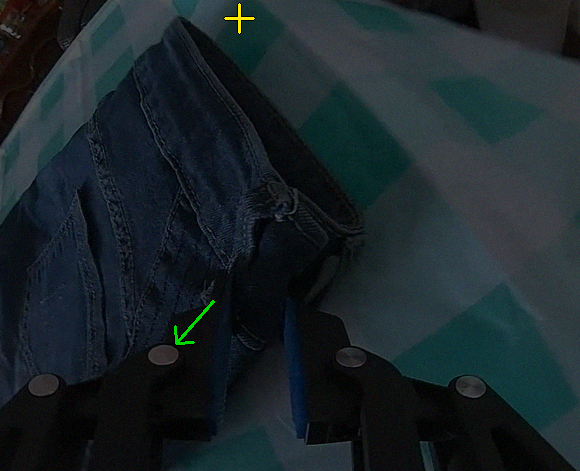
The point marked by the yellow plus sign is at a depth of 23 cm.
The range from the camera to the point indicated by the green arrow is 9 cm.
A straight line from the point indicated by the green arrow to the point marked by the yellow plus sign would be 22 cm long.
